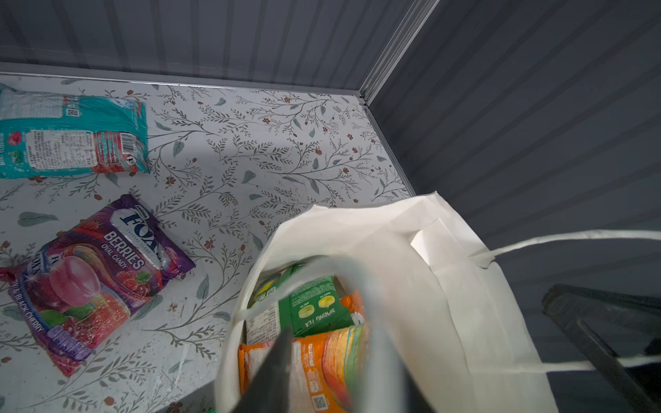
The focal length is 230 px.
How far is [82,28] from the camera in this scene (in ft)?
1.17

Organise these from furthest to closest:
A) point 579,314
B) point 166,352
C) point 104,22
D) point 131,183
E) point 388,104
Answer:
point 388,104
point 104,22
point 131,183
point 166,352
point 579,314

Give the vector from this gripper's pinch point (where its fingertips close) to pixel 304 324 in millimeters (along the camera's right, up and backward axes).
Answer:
(-23, -50, -120)

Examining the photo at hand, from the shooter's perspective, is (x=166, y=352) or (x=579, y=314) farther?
(x=166, y=352)

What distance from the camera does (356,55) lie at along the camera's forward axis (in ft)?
2.05

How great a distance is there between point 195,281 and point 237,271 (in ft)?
0.18

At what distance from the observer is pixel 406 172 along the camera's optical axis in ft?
2.30

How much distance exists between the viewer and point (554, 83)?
41.2cm

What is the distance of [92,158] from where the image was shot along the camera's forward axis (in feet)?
1.01

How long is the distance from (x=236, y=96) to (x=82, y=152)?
0.896ft

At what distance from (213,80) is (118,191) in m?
0.28

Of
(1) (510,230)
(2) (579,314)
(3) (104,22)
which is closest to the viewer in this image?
(2) (579,314)

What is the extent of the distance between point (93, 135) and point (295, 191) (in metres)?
0.30

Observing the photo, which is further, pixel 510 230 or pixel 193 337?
pixel 510 230

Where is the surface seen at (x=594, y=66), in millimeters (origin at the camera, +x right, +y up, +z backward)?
(422, 211, -371)

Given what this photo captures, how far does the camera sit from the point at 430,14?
0.56 m

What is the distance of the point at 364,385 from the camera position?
0.17 metres

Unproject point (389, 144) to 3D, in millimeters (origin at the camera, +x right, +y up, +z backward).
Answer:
(186, 187, -737)

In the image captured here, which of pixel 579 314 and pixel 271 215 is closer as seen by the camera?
pixel 579 314

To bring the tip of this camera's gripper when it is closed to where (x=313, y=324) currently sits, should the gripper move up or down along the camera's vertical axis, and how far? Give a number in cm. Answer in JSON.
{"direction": "down", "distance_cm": 5.0}

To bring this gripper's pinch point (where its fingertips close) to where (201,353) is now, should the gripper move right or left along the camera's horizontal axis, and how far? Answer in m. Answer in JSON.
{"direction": "left", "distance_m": 0.161}

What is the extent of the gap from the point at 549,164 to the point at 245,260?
0.57 meters

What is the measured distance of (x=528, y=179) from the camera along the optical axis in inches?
18.33

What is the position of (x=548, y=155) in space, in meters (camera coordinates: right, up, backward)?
(0.410, 0.091, -0.435)

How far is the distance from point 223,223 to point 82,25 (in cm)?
35.1

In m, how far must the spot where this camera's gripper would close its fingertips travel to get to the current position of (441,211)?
0.15

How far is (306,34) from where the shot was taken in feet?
1.69
